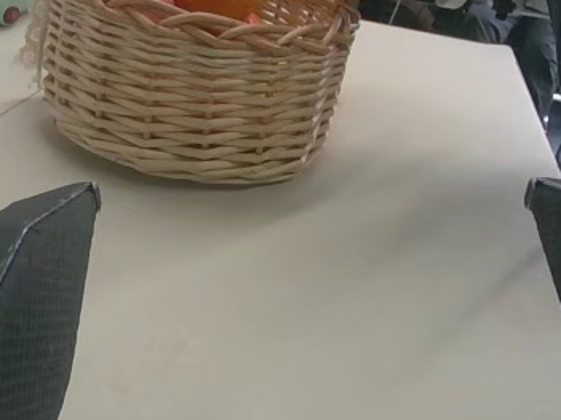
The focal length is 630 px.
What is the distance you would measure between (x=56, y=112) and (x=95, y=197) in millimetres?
300

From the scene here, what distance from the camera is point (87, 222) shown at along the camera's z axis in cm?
9.4

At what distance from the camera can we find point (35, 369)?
0.241 ft

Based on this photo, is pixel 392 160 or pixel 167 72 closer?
pixel 167 72

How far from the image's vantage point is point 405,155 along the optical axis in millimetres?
451

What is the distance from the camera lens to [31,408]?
0.072 metres

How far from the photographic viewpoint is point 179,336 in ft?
0.877

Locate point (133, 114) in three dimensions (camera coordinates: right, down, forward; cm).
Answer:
(-8.0, -5.2, 33.8)

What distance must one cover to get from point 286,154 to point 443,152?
14.8 cm

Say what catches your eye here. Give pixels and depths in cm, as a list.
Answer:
- basket [195, 82]: 32.6 cm

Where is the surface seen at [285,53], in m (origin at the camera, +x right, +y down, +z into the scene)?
(0.002, -0.084, 0.333)

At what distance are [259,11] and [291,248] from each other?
0.200 metres

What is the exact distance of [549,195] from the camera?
0.099 meters

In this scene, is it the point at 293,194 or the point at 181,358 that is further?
the point at 293,194

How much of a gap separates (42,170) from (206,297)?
0.452 ft

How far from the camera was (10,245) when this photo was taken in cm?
7.1

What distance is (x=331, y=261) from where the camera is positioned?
330 millimetres

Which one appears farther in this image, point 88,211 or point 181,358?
point 181,358
